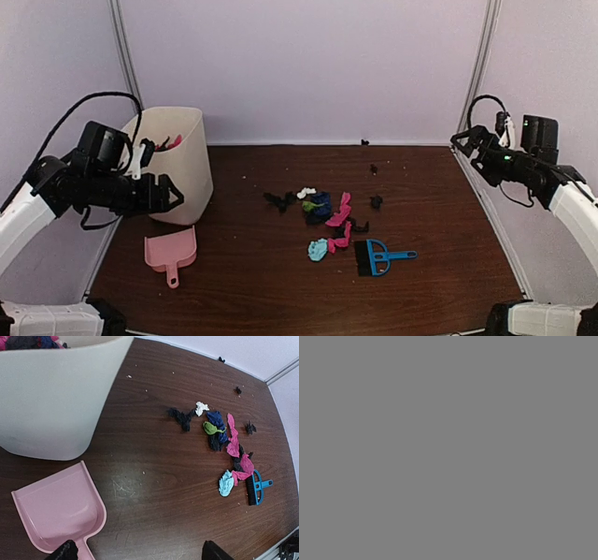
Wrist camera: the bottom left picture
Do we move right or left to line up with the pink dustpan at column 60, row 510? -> I'm going with left.
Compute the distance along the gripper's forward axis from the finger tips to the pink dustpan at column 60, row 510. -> Around 15.7 cm to go.
